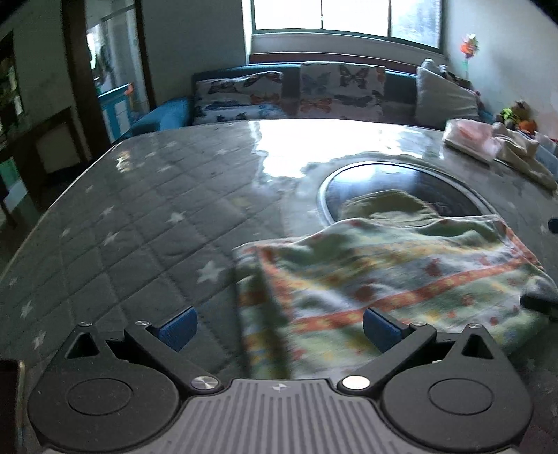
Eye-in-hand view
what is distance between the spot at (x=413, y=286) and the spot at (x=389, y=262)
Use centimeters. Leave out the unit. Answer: 2.8
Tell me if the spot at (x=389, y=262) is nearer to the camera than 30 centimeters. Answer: yes
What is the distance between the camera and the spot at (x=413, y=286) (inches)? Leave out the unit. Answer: 7.0
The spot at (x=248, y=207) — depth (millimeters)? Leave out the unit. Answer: 297
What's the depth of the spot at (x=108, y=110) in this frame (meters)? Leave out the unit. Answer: 2.341
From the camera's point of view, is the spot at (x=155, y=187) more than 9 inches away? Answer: yes
